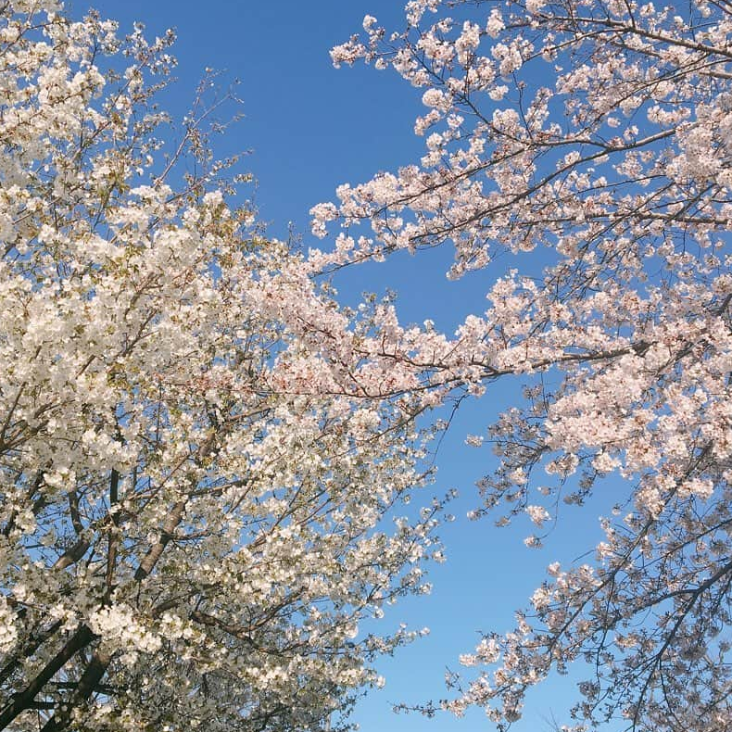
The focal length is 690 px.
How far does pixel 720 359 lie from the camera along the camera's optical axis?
16.2 ft

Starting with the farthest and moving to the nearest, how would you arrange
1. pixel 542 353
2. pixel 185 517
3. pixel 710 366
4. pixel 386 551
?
pixel 386 551 → pixel 185 517 → pixel 542 353 → pixel 710 366

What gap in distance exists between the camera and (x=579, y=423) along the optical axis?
5.12 metres

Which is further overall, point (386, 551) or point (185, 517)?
point (386, 551)

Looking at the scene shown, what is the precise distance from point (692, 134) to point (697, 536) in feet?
14.1

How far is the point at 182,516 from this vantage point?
24.9ft

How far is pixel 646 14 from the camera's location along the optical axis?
23.8ft

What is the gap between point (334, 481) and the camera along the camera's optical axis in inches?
325

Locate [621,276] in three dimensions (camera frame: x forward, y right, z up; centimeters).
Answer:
(801, 297, 104)

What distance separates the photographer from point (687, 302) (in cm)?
666

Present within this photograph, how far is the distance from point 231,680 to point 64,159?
272 inches

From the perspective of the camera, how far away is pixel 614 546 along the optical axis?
7562 mm

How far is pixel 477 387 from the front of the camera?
19.7 ft

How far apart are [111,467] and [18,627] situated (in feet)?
7.16

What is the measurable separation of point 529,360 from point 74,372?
3650mm

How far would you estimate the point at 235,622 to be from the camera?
8.23m

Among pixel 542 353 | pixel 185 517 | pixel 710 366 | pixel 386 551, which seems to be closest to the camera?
pixel 710 366

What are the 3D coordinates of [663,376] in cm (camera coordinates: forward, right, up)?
(571, 247, -9)

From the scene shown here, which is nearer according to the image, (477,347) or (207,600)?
(477,347)

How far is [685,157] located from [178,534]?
241 inches

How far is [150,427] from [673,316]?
5.89 meters

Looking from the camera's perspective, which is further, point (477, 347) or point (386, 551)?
point (386, 551)

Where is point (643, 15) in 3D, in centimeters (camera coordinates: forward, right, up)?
(724, 291, 368)
